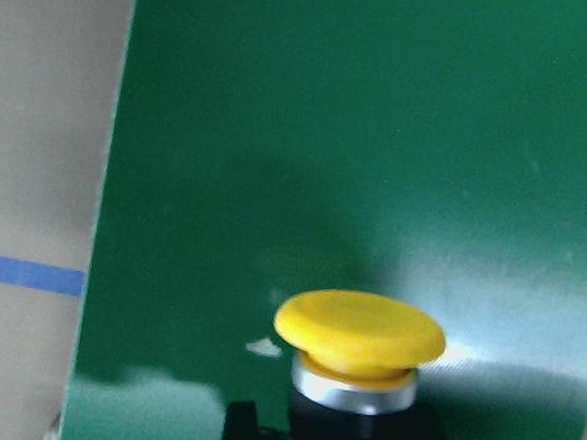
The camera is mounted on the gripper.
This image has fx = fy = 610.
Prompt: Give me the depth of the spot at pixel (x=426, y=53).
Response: 6.3 in.

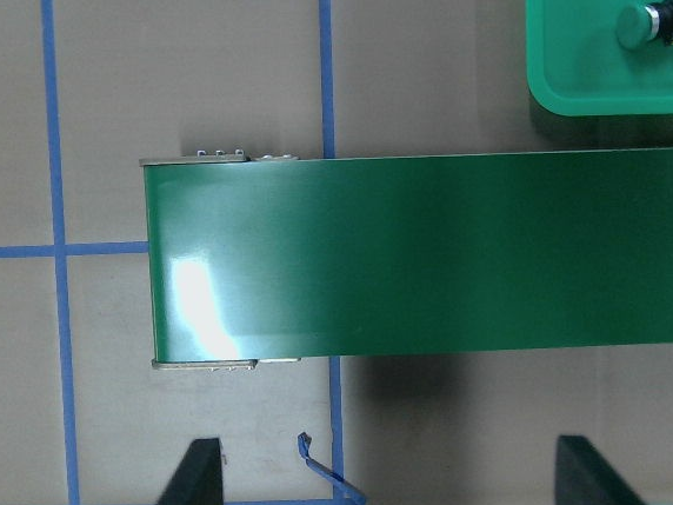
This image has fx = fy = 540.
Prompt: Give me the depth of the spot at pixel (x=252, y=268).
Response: 16.3 in.

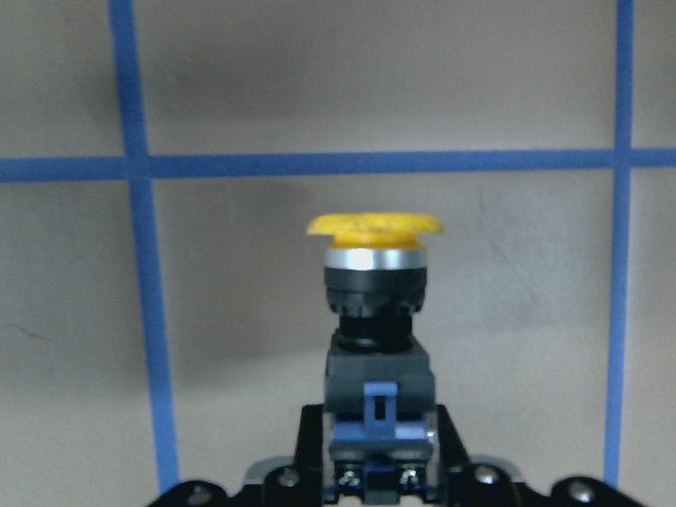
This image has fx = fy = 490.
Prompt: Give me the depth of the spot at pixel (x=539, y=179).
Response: 9.8 in.

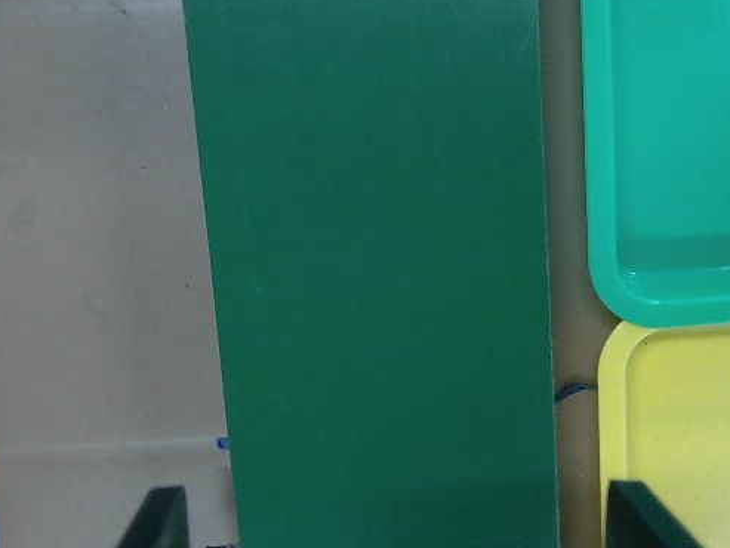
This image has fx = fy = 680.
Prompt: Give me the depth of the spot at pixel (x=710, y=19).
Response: 13.9 in.

